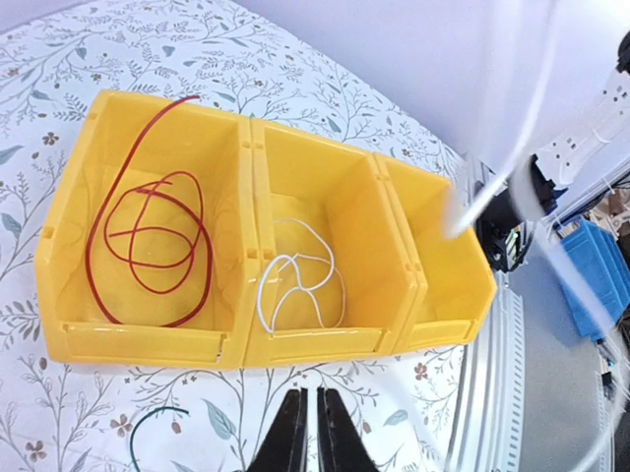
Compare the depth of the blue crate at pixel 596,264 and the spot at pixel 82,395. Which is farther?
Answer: the blue crate at pixel 596,264
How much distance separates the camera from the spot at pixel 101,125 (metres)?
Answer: 0.191 m
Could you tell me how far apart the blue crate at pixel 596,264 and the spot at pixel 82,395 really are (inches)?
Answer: 30.9 in
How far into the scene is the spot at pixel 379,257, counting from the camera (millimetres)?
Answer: 266 mm
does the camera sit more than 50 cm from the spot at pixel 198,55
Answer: nope
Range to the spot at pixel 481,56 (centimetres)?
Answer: 53.0 cm
